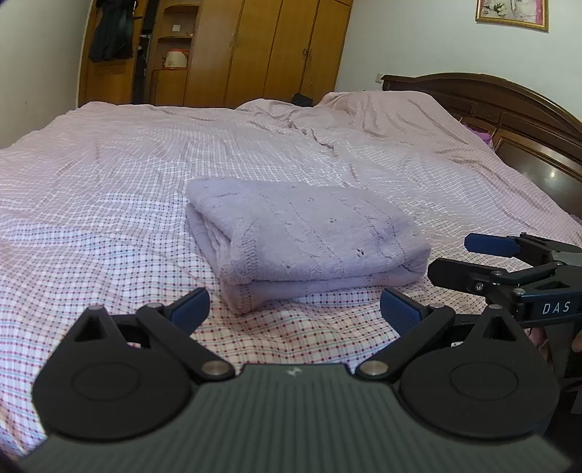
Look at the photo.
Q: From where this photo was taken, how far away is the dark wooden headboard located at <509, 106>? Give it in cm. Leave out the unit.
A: 108.3
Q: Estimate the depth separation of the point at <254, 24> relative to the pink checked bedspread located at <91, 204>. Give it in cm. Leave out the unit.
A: 206.8
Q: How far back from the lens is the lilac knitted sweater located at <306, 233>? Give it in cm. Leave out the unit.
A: 24.0
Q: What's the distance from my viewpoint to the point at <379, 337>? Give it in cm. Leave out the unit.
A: 20.2
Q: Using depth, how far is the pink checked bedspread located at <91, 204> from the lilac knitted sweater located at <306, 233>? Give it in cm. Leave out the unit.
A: 28.3
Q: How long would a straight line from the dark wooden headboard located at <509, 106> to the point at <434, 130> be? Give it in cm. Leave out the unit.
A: 58.7
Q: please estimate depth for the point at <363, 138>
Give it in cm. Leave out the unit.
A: 103.2
